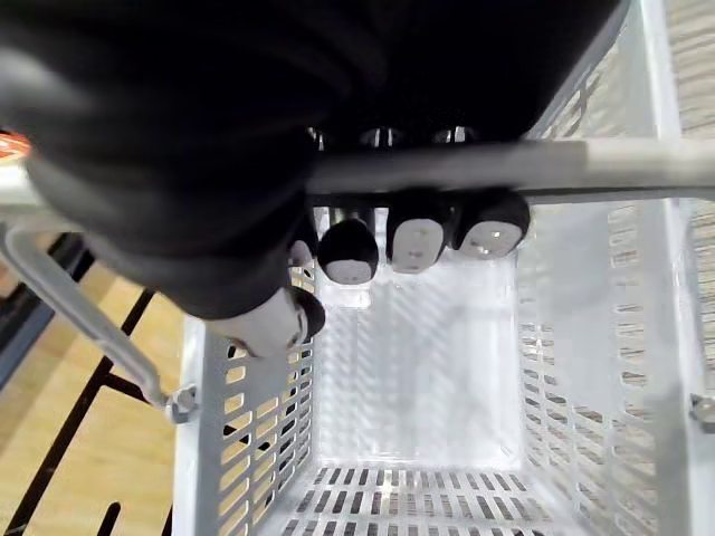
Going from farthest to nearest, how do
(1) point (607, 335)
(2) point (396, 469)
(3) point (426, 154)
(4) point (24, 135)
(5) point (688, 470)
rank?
(2) point (396, 469) → (1) point (607, 335) → (5) point (688, 470) → (3) point (426, 154) → (4) point (24, 135)

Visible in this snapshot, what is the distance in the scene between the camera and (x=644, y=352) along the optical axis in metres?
0.17

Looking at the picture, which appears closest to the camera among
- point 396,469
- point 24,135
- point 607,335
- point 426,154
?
point 24,135

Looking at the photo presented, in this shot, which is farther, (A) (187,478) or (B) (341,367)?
(B) (341,367)

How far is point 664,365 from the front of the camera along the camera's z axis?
6.29 inches

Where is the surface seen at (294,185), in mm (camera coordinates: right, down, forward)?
(-10, -18, 63)

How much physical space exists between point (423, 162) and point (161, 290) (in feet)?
0.20

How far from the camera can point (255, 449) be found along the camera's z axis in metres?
0.23

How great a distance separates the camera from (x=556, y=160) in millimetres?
73

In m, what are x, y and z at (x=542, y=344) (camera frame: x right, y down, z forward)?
(0.168, 0.055, 0.294)

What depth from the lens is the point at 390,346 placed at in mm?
359

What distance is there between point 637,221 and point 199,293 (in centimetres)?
20.9

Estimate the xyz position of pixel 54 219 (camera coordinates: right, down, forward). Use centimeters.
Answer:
(-7.7, -1.6, 8.7)

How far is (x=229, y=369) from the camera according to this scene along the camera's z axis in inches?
7.80

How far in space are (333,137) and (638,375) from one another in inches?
8.08

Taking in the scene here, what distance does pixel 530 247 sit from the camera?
310mm

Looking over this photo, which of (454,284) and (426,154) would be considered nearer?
(426,154)

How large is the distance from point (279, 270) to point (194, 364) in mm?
127

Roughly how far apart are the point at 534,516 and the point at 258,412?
8.77 inches

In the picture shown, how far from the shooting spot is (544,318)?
0.953ft

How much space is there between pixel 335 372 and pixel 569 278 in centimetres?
23.2

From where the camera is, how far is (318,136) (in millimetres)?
76
